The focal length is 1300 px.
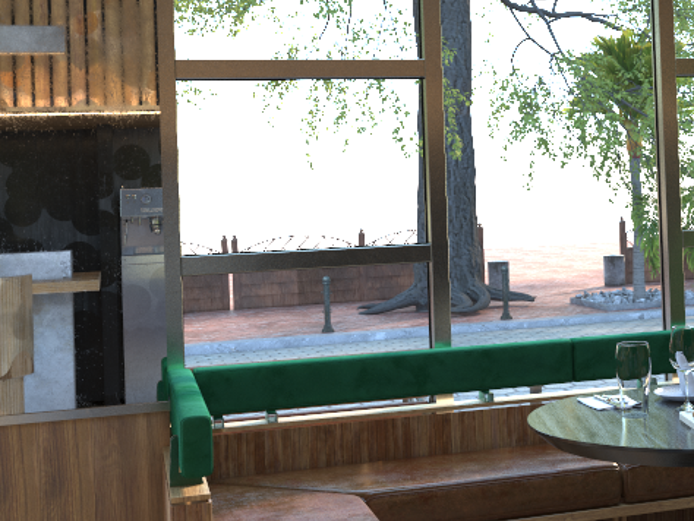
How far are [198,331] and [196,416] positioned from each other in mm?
1221

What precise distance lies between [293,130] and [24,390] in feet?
4.25

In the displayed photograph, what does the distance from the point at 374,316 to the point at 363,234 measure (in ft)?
1.02

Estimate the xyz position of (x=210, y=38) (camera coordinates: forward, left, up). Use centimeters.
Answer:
(483, 49, 81)

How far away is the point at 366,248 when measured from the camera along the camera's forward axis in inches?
193

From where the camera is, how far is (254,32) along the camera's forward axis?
4.86 meters

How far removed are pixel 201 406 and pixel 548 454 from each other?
1.40 meters

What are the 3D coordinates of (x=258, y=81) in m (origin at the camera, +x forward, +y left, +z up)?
(4.87, 0.32, 0.66)

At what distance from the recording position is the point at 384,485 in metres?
4.36

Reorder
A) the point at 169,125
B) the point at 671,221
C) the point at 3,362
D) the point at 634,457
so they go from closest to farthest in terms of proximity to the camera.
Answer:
the point at 634,457 < the point at 3,362 < the point at 169,125 < the point at 671,221

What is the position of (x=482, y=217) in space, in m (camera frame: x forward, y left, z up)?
(5.02, -0.52, 0.16)

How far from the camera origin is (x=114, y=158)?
4368 millimetres

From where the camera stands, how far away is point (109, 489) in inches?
174

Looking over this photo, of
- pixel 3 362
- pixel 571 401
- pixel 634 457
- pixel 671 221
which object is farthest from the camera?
pixel 671 221

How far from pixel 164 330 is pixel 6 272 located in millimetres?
509

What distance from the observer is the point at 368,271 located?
4.96 metres

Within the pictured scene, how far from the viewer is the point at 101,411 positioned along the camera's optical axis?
4387 mm

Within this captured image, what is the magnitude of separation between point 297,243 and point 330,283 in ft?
0.62

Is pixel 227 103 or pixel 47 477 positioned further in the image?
pixel 227 103

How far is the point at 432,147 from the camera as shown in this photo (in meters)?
4.92

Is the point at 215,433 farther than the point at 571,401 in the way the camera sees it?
Yes

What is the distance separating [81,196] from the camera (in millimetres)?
4358

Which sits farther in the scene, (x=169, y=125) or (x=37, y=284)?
(x=169, y=125)
